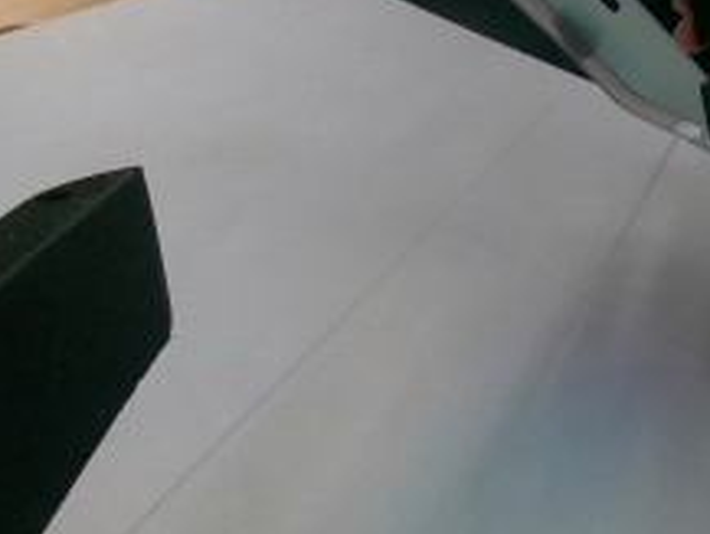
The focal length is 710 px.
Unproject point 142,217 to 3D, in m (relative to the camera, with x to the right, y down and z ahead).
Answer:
(-0.024, -0.006, 0.089)

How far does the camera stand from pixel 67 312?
0.08m

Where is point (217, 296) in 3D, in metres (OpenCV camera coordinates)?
(-0.060, 0.013, 0.336)

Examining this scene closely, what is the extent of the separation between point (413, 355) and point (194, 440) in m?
0.10

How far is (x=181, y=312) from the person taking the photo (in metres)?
0.33

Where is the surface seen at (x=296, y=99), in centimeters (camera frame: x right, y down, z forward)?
(-3.6, -10.8, 47.1)

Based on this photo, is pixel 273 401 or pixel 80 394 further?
pixel 273 401

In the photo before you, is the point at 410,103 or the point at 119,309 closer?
the point at 119,309

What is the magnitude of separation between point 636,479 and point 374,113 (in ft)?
0.94

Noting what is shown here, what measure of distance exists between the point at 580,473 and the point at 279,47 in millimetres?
368

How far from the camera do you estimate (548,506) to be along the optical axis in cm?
27.3

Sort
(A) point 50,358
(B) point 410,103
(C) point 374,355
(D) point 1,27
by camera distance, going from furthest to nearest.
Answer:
(D) point 1,27 → (B) point 410,103 → (C) point 374,355 → (A) point 50,358

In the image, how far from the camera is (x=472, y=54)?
22.05 inches

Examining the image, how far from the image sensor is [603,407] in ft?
1.02

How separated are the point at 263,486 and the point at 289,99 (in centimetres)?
27.4

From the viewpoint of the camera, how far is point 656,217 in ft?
1.41

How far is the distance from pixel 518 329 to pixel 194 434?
0.15m

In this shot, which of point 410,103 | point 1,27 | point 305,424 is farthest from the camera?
point 1,27

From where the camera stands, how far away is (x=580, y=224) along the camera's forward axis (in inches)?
16.21

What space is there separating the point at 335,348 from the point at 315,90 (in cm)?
22.5

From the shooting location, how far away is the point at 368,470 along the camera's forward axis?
10.93 inches

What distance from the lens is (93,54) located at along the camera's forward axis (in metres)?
0.48

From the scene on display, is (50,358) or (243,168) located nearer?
(50,358)
